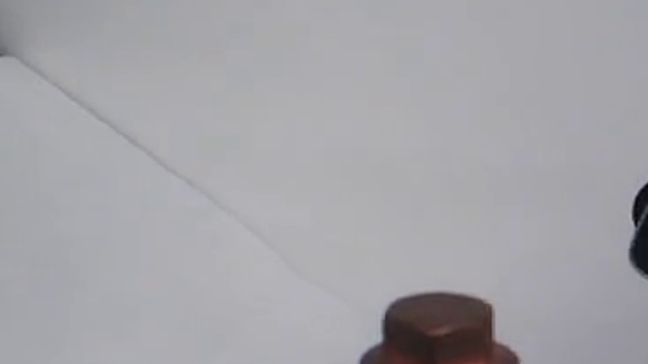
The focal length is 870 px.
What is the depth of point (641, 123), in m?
0.627
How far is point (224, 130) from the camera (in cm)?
71.3
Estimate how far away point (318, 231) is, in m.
0.720
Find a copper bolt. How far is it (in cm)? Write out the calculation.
Pixel: (437, 356)
Opposite edges: (373, 348), (508, 348)
Size in pixels = 508 - 373 = 135 px
True size: about 1.8 cm
Distance from the camera = focal length * true size / size in pixels = 870 * 1.8 / 135 = 11.6 cm
